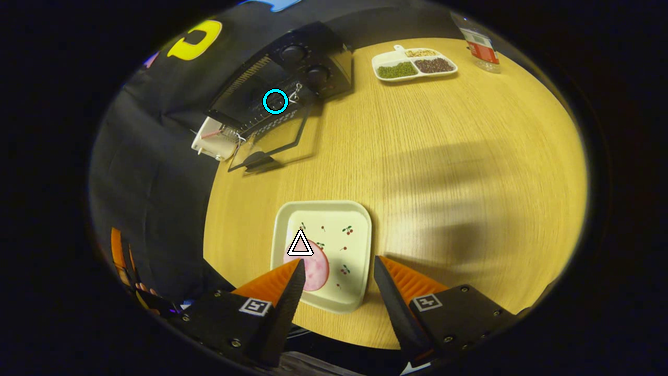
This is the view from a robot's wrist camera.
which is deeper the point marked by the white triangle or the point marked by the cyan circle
the point marked by the cyan circle
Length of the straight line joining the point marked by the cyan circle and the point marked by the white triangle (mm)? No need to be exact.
approx. 418 millimetres
